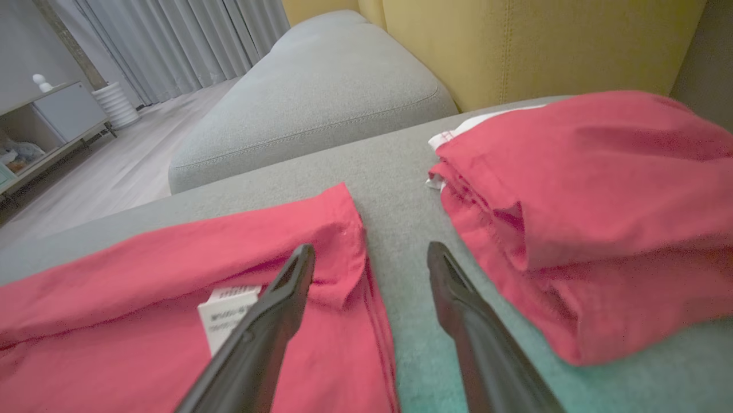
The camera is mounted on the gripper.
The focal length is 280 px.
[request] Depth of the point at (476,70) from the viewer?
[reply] 0.425 m.
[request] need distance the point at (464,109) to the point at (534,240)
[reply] Roughly 0.461 m in a straight line.
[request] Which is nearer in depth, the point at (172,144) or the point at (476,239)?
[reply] It looks like the point at (476,239) is nearer.
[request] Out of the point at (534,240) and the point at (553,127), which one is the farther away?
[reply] The point at (553,127) is farther.
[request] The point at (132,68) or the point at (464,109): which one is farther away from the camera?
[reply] That's the point at (132,68).
